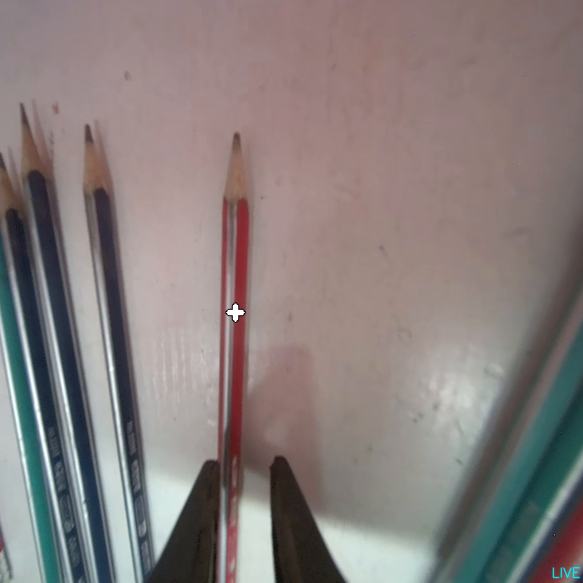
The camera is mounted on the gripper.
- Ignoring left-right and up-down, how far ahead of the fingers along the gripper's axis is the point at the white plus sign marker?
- ~1.8cm
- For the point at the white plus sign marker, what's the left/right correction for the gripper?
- left 0.5cm
